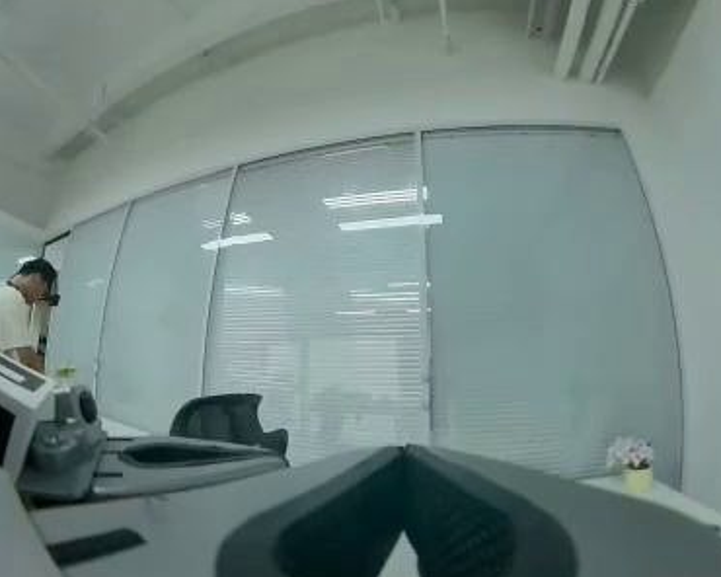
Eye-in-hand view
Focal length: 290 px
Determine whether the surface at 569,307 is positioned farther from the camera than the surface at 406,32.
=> no
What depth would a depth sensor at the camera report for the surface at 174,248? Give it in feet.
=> about 5.3 ft
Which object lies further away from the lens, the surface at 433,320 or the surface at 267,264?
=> the surface at 267,264
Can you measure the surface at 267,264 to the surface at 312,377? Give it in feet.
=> about 1.9 ft
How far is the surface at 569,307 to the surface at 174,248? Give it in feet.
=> about 6.7 ft
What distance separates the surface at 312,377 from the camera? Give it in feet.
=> about 3.9 ft
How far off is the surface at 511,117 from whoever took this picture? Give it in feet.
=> about 4.0 ft
